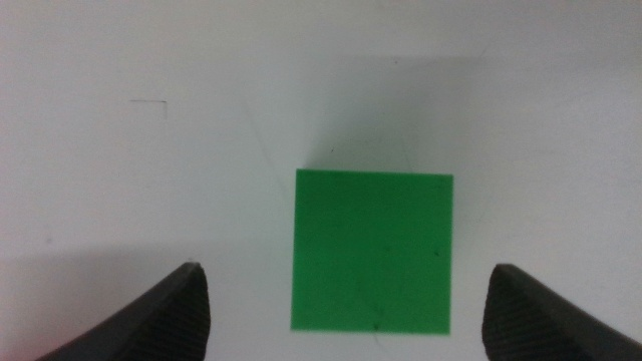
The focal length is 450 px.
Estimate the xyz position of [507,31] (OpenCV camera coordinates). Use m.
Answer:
(0.080, -0.063, 0.189)

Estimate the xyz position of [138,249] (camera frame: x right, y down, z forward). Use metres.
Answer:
(-0.071, 0.027, 0.183)

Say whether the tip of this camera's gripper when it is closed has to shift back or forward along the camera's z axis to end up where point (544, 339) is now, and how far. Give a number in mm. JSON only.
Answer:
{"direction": "back", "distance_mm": 28}

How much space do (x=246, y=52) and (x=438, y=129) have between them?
0.280 ft

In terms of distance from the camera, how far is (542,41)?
18.9cm

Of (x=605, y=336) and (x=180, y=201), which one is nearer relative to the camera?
(x=605, y=336)

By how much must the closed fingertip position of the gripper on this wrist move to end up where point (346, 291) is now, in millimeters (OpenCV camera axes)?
(3, 2, 23)

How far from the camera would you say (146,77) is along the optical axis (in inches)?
7.25

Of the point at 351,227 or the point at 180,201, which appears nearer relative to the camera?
the point at 351,227

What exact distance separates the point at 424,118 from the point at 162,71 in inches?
4.29

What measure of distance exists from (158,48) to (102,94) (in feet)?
0.10

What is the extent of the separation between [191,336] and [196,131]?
9.8 centimetres

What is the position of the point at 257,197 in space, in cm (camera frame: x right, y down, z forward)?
(-2.3, 0.6, 18.5)

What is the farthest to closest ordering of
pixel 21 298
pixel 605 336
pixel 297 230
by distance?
pixel 21 298
pixel 297 230
pixel 605 336

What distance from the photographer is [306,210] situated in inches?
5.55

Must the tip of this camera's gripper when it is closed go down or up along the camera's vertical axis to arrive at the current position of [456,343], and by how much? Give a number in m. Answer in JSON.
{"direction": "down", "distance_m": 0.034}

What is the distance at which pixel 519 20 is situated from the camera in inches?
7.45

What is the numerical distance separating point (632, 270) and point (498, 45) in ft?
0.36

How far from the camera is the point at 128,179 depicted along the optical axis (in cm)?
18.3

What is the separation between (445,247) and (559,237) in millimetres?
66

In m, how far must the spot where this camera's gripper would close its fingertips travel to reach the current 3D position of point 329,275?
0.02

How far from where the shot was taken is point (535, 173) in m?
0.19

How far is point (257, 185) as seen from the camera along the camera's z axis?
18.5cm

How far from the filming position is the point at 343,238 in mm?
141

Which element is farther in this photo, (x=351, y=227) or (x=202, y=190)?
(x=202, y=190)

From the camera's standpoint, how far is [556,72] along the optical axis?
189 millimetres

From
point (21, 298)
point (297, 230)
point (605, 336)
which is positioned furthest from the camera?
point (21, 298)
